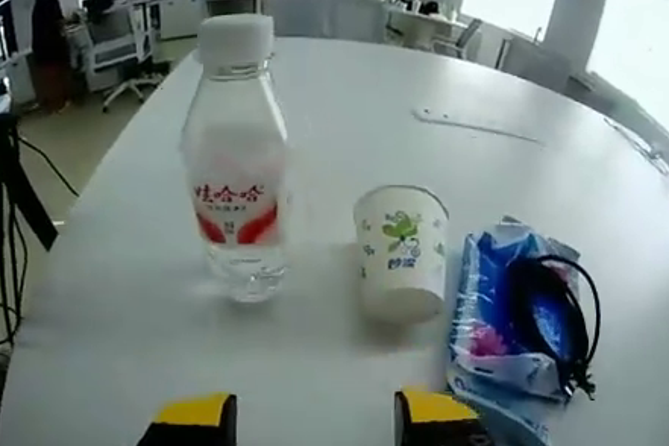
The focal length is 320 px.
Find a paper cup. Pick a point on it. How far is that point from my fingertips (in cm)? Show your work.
Where the fingertips would meet: at (310, 378), depth: about 12.4 cm
Paper cup: at (399, 219), depth: about 20.2 cm
Forward = object depth - fingertip depth = 20.2 - 12.4 = 7.8 cm
Right of the fingertips: about 5.6 cm
Down from the fingertips: about -7.4 cm
Straight-line distance = sqrt(forward^2 + right^2 + down^2) = sqrt(7.8^2 + 5.6^2 + (-7.4)^2) = 12.1 cm
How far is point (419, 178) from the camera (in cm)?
34.3
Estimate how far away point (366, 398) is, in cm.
18.2
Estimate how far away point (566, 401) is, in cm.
16.5
